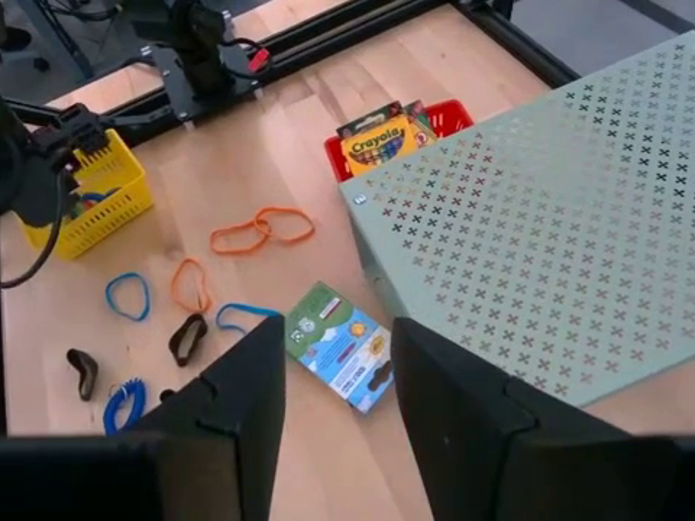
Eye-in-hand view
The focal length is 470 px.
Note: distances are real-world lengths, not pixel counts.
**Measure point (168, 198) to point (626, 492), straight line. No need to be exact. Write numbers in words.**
sixty centimetres

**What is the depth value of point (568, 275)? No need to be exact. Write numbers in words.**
thirty-two centimetres

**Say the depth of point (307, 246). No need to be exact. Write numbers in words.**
fifty-one centimetres

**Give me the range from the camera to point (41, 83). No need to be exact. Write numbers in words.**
one hundred ninety-six centimetres

